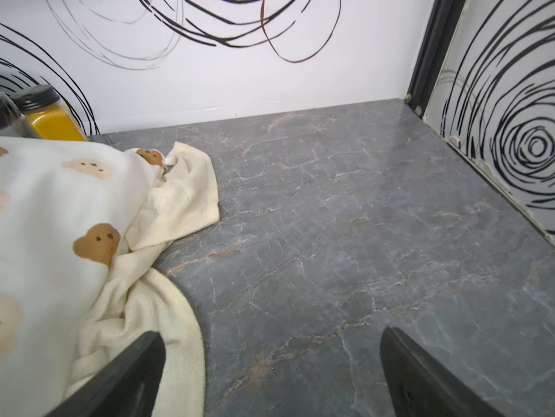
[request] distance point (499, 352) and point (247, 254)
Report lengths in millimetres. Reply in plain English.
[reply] Straight-line distance, point (499, 352) to point (247, 254): 194 millimetres.
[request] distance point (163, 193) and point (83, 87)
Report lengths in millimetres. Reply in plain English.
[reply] Straight-line distance, point (163, 193) to point (83, 87): 345 millimetres.
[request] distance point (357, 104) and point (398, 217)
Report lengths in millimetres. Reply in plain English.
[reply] Straight-line distance, point (357, 104) to point (398, 217): 270 millimetres.
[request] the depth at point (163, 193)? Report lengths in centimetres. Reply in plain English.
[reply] Point (163, 193) lies at roughly 25.2 centimetres from the camera.
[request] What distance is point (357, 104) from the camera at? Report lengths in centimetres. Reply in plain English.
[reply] Looking through the camera, point (357, 104) is about 43.5 centimetres away.
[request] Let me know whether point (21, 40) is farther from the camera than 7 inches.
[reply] yes
